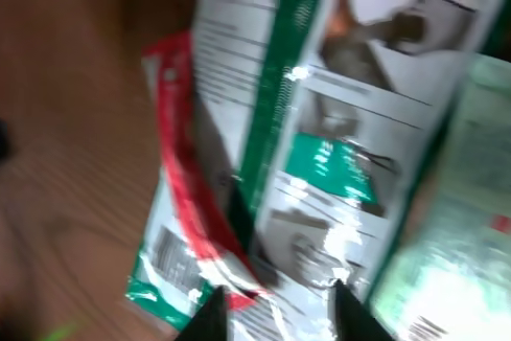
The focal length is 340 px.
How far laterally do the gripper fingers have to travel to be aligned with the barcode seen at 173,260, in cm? 5.7 left
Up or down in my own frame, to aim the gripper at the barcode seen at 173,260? down
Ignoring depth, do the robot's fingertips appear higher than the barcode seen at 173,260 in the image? no
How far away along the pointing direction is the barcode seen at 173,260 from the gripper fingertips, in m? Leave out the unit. 0.089
